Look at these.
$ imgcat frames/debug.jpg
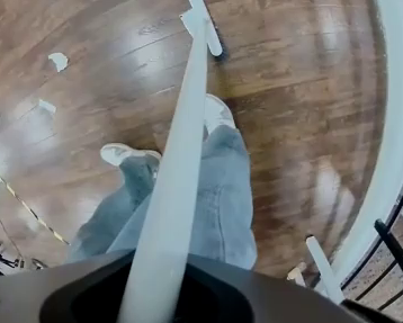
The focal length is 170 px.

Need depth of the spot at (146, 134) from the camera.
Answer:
roughly 64.9 centimetres
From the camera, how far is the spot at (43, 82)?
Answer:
roughly 47.7 centimetres
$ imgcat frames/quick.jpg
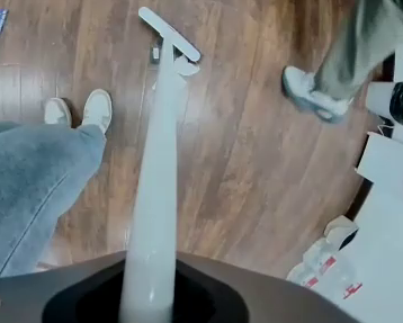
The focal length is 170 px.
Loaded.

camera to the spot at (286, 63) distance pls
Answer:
roughly 68.2 centimetres
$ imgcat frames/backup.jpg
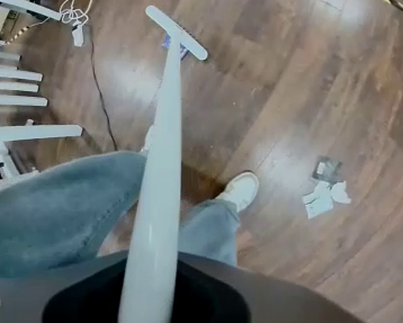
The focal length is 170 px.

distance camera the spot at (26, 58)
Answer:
roughly 93.5 centimetres
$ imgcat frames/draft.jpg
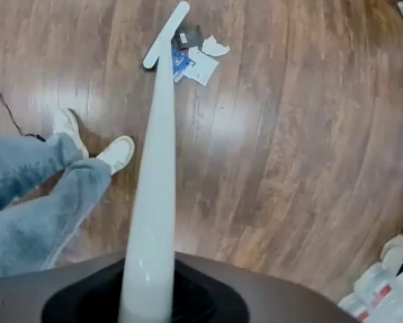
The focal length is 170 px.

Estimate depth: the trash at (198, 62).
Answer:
roughly 56.1 centimetres
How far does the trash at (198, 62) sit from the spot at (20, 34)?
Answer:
roughly 93.6 centimetres
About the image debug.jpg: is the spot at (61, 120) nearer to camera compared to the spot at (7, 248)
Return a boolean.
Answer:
true
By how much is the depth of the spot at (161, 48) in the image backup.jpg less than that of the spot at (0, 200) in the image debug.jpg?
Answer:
13.7 centimetres
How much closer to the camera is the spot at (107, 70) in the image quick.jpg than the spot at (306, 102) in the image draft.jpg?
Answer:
12.9 centimetres
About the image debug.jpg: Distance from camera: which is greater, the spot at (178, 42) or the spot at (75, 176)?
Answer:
the spot at (75, 176)
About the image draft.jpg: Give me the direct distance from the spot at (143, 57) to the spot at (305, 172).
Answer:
roughly 76.9 centimetres
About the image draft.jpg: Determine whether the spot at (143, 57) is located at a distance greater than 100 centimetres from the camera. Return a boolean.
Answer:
false
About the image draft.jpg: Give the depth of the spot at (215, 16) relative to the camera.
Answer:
roughly 52.2 centimetres
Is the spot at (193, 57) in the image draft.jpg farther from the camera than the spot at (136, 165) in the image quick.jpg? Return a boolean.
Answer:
false
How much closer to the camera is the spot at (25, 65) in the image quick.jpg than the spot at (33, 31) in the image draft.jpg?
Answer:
7.3 centimetres
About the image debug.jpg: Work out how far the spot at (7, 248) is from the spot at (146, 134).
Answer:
roughly 283.8 centimetres
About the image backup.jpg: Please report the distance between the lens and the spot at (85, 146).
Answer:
roughly 85.5 centimetres
